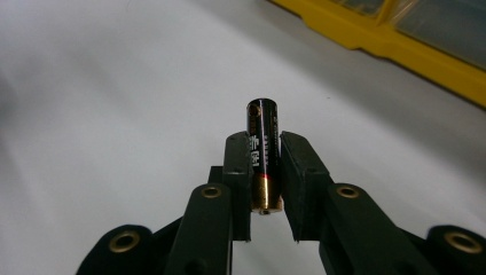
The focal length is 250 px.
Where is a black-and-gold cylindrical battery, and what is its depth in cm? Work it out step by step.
Pixel: (261, 107)
Opposite edges: (261, 98), (266, 213)
Size in pixels = sqrt((266 - 261)**2 + (213 - 98)**2) = 115 px
Physical size ~ 4.0 cm
Distance = focal length * physical size / size in pixels = 250 * 4.0 / 115 = 8.7 cm
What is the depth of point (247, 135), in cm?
9.4
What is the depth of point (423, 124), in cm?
17.5
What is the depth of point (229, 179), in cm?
7.3
